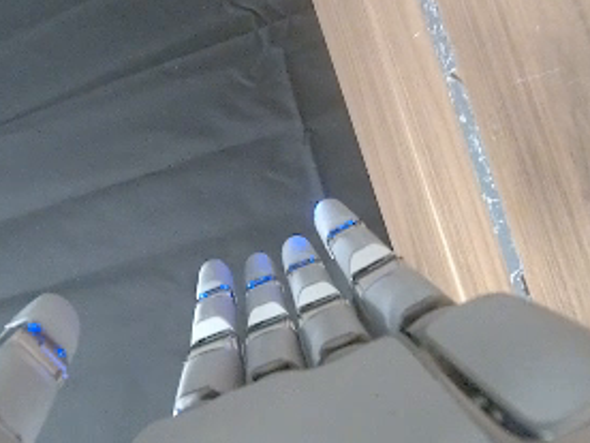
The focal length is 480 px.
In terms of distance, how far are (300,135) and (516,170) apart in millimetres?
330

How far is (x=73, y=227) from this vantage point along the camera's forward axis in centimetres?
54.5

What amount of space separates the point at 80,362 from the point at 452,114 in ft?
1.578

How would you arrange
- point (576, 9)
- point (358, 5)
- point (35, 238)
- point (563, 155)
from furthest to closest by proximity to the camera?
point (35, 238)
point (358, 5)
point (563, 155)
point (576, 9)

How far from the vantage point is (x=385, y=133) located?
17.67 inches

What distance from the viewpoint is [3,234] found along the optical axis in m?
0.541

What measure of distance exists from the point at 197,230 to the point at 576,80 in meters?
0.426

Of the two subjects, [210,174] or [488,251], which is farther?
[210,174]

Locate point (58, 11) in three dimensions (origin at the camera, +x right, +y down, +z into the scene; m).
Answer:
(-0.271, -0.218, 0.543)

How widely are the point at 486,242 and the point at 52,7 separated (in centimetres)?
51.6

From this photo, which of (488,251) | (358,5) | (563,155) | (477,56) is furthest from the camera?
(358,5)

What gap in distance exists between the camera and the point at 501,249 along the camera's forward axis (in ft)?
0.970

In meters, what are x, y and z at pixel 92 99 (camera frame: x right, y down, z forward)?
(-0.234, -0.128, 0.544)

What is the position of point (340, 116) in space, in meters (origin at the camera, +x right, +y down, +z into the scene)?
(0.050, -0.108, 0.562)

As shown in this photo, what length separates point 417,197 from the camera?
417 millimetres

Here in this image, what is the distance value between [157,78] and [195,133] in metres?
0.072

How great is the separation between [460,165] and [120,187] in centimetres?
38.6

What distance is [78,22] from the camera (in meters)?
0.544

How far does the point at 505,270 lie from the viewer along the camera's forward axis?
0.300 meters

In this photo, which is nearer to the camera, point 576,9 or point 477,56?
point 576,9

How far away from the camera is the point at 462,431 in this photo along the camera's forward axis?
61 mm

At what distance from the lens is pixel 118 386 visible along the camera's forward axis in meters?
0.550

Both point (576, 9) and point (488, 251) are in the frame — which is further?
point (488, 251)
